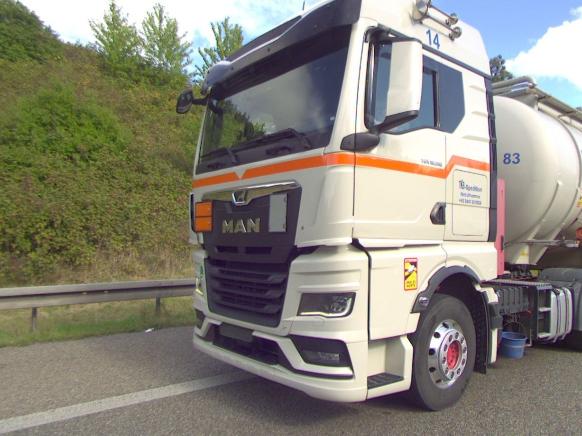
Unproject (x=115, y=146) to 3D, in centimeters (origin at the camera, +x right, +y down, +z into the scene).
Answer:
(-521, -203, 1411)

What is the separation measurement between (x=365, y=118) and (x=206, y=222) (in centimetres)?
207

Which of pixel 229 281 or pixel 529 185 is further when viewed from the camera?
pixel 529 185

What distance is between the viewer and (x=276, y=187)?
3.73m

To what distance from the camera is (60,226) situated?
10.8m

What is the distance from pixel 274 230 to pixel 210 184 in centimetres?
123

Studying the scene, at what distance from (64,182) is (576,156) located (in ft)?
36.2

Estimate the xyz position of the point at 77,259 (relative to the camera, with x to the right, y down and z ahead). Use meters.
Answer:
(-4.93, 0.93, 10.96)

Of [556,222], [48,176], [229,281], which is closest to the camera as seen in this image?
[229,281]

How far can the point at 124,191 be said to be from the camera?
45.7 feet

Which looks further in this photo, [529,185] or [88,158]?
[88,158]

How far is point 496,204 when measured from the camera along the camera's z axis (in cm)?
501

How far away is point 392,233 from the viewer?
12.0 ft

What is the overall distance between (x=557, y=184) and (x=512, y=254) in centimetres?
105

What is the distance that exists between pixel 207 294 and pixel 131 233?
844 centimetres

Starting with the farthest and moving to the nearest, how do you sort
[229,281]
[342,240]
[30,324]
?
1. [30,324]
2. [229,281]
3. [342,240]

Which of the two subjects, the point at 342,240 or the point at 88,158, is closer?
the point at 342,240

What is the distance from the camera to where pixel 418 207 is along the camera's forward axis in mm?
3824

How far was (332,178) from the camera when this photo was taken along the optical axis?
347 cm

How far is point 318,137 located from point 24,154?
36.5 ft

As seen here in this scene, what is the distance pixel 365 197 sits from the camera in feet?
11.4

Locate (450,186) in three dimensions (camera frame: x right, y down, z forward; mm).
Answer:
(1406, -269, 4120)

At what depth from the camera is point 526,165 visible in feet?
19.7
